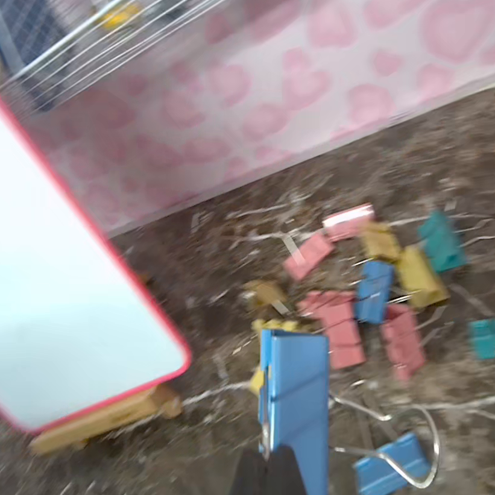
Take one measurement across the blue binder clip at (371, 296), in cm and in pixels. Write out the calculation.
True size ≈ 5.3 cm
Edges: (367, 322), (379, 261)
Apparent size = √((379 - 367)² + (322 - 261)²) = 62 px
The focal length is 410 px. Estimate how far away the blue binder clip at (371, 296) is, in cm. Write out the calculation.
Depth = focal length · true size / apparent size = 410 · 5.3 / 62 = 35.0 cm
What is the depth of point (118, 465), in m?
0.465
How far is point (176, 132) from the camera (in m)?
0.601
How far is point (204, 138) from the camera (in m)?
0.605
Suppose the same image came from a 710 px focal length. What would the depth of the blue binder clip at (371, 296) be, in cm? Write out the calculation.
Depth = focal length · true size / apparent size = 710 · 5.3 / 62 = 60.7 cm
